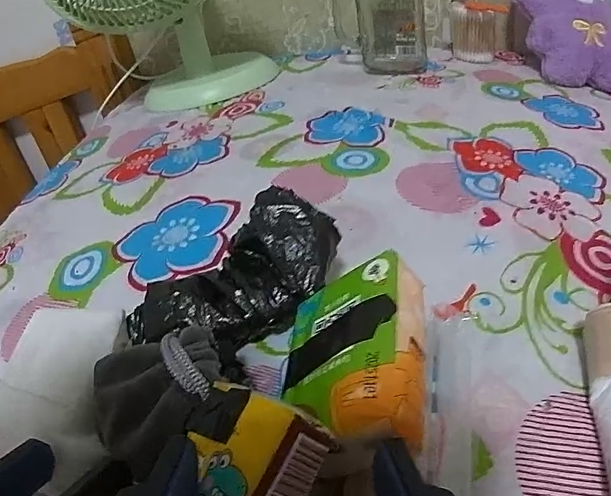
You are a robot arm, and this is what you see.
Question: what is the distance from camera to point (150, 20) minus the distance to point (440, 422)
Answer: Point (150, 20) sits 10.0 inches further back.

Question: How far back from the lens is point (311, 369)?
Answer: It's roughly 5.7 inches from the lens.

Question: Is point (332, 182) more remote from the camera than point (79, 43)? Write 1 for yes and 0 for no.
Answer: 0

Question: Which one is deeper in the image, point (63, 432) or point (246, 105)?
Answer: It's point (246, 105).

Question: Point (63, 432) from point (79, 43), distance?
Answer: approx 24.5 inches

Question: Length of the straight line joining point (246, 105) and point (440, 422)?
Answer: ~15.3 inches

